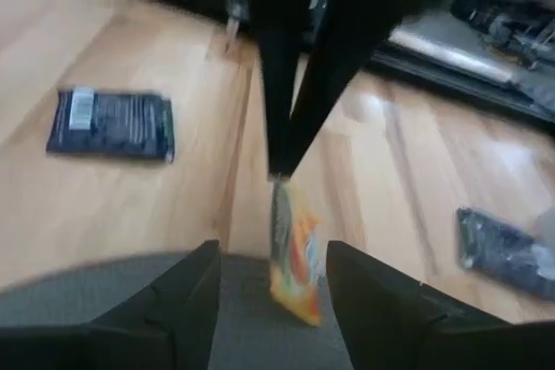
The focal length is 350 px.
Question: Teleop here, how wide is the orange tea packet @ (294,219) so I can set the jaws in cm? A rough figure will do.
Answer: 2cm

Question: Does the dark sachet @ (110,124) fit in 20cm of space side to side? Answer yes or no.
Answer: yes

Question: What's the overall length of the orange tea packet @ (294,219) in cm? A rough figure will do.
Answer: 6cm

